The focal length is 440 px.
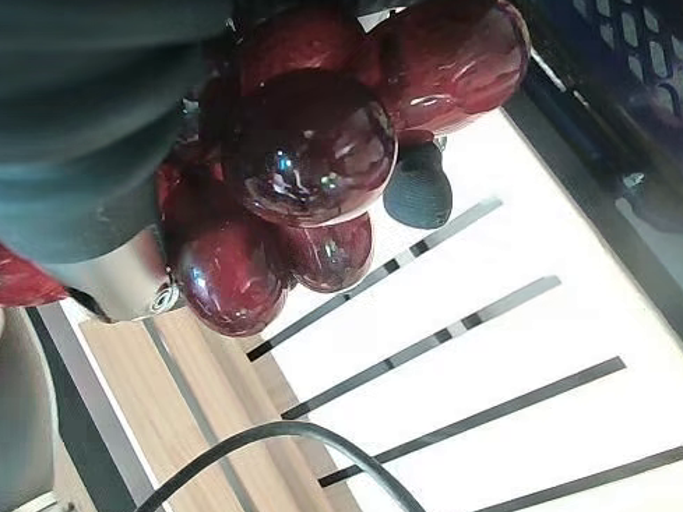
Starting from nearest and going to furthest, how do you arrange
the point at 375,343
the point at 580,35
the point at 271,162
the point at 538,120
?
the point at 271,162
the point at 538,120
the point at 580,35
the point at 375,343

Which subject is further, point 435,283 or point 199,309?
point 435,283

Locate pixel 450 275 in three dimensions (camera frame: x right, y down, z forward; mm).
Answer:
(93, 17, 386)

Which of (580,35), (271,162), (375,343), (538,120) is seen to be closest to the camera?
(271,162)

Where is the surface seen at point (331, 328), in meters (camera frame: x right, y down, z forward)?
(-0.010, 0.071, 0.433)

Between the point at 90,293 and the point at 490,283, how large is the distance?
0.35 m

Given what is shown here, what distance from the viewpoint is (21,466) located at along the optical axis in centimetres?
19.3

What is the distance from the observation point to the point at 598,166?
0.846ft

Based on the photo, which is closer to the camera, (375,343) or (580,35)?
(580,35)

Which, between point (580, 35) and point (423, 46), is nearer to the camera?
point (423, 46)

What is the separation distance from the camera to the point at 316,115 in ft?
0.21

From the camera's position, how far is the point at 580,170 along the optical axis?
0.24 m

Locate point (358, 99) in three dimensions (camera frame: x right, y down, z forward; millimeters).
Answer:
(2, -23, 66)

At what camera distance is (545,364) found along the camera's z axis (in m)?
0.36

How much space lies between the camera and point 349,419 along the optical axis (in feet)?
1.45

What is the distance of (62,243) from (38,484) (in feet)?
0.72

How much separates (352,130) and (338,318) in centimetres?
37.4

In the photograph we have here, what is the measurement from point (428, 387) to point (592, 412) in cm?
12.5

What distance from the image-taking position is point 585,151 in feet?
0.85

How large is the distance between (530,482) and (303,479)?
8.36 inches

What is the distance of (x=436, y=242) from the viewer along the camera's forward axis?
389 millimetres

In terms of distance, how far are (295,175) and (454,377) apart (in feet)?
1.20

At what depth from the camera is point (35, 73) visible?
3.7 centimetres
